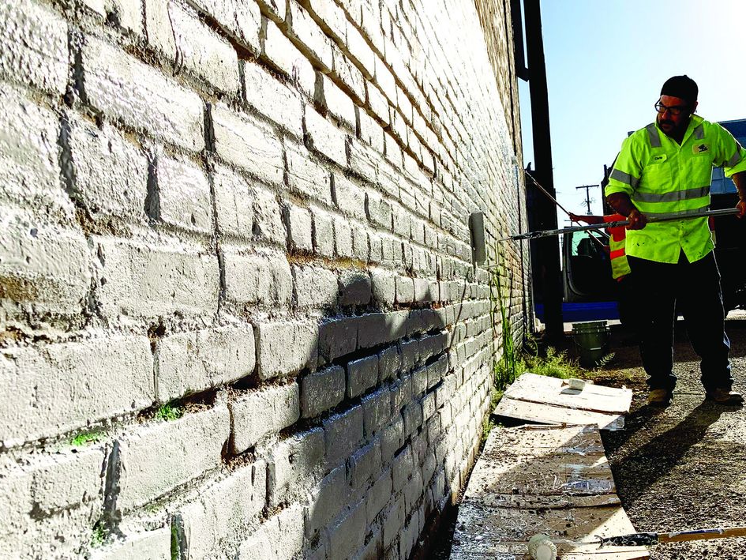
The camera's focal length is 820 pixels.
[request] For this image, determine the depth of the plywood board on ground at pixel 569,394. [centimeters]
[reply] approx. 466.1 centimeters
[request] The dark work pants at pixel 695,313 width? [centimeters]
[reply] approx. 47.1 centimeters
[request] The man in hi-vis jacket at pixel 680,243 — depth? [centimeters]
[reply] approx. 436.8 centimeters
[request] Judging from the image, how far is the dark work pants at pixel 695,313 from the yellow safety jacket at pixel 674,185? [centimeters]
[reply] approx. 69.7 centimeters
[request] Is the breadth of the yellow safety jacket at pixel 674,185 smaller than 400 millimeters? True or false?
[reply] false
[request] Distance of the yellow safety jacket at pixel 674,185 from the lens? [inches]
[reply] approx. 174.8 inches
